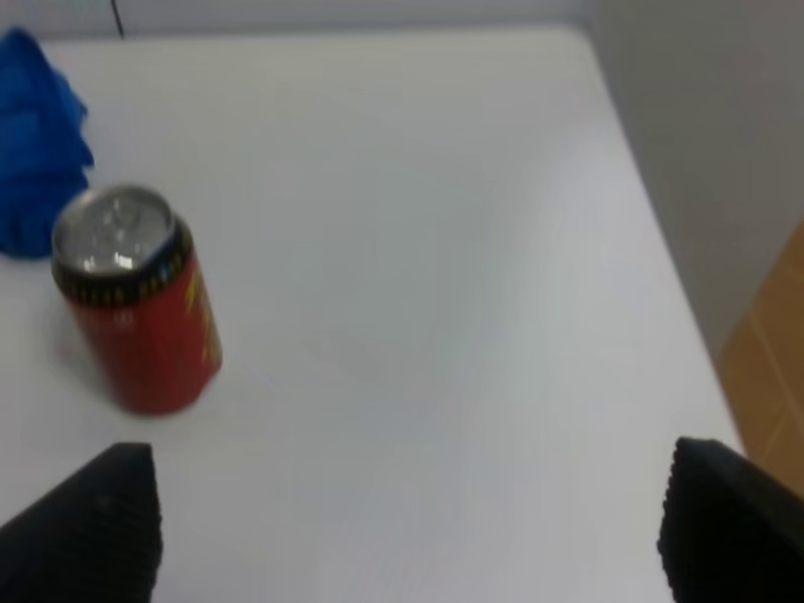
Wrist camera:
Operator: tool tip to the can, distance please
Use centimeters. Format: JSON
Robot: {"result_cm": 25.5}
